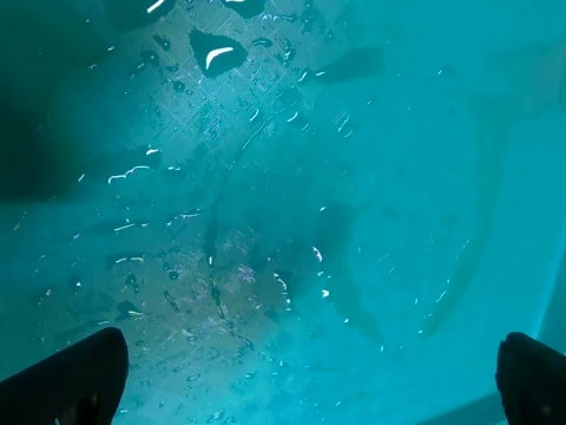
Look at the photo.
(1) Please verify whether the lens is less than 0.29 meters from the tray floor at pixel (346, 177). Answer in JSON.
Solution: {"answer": true}
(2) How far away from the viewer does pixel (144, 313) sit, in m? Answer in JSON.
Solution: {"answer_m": 0.147}
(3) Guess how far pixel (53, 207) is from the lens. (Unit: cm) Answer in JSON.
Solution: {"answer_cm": 12.5}
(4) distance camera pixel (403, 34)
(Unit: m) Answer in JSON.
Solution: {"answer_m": 0.148}
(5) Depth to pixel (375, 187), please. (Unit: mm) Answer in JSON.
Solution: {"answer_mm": 167}
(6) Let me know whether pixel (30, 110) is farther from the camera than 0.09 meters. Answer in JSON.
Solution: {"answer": true}
